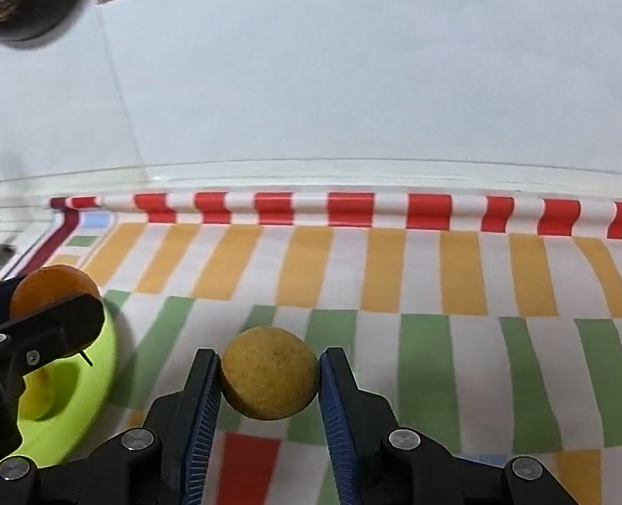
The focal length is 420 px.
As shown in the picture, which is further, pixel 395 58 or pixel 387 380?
pixel 395 58

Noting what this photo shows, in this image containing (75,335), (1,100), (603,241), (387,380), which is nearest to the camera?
(75,335)

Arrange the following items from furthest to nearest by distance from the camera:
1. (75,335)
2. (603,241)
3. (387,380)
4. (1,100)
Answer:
(1,100), (603,241), (387,380), (75,335)

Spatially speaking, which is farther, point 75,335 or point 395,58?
point 395,58

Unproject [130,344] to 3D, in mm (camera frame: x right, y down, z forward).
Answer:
(-143, 74, 308)

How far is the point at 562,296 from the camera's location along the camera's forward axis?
0.31 meters

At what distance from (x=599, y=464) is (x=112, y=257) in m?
0.46

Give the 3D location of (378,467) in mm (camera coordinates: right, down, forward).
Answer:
(13, 40, 70)

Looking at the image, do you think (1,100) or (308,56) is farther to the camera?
(1,100)

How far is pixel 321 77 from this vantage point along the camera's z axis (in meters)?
0.34

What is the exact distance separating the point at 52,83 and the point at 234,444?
0.41m

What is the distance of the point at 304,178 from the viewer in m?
0.41

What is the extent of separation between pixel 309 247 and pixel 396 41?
201 millimetres

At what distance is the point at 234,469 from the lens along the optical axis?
224mm

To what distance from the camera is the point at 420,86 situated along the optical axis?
0.34 metres

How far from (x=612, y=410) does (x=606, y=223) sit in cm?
20.9

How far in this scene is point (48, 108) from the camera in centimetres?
39.6

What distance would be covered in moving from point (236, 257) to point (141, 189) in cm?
14.3

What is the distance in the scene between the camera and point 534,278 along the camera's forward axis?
1.076 feet

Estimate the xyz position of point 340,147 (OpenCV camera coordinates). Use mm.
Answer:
(29, -98, 385)

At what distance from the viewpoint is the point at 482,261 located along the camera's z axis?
0.35 meters

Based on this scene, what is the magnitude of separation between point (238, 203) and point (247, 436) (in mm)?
233

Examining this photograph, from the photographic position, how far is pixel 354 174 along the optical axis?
0.40 meters
